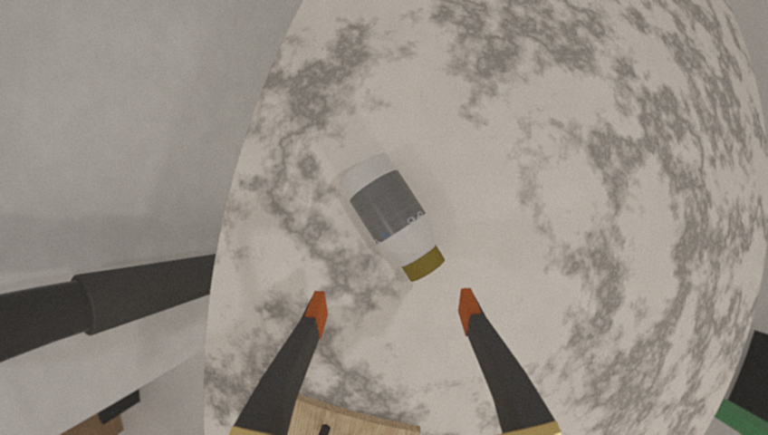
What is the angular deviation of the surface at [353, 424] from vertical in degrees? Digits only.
90
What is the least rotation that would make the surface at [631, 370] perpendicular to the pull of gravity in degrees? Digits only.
0
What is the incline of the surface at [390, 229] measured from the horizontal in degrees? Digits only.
16
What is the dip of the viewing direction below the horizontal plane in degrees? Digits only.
86
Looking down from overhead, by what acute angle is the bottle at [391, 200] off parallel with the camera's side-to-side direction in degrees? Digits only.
57
